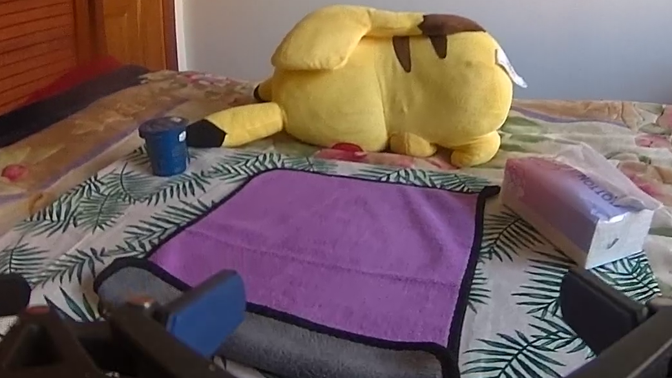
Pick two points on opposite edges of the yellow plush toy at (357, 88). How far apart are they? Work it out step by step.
Physical span: about 21.4 cm
Edge pixels: (353, 143), (363, 7)
Apparent span = sqrt((363 - 353)^2 + (143 - 7)^2) = 136 px
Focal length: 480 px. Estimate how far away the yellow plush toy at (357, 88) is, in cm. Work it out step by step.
Distance = focal length * physical span / apparent span = 480 * 21.4 / 136 = 75.5 cm
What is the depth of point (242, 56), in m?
1.902
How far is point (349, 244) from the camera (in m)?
0.444
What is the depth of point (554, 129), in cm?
85.3
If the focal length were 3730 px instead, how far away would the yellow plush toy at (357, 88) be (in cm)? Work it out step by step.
Distance = focal length * physical span / apparent span = 3730 * 21.4 / 136 = 586.9 cm
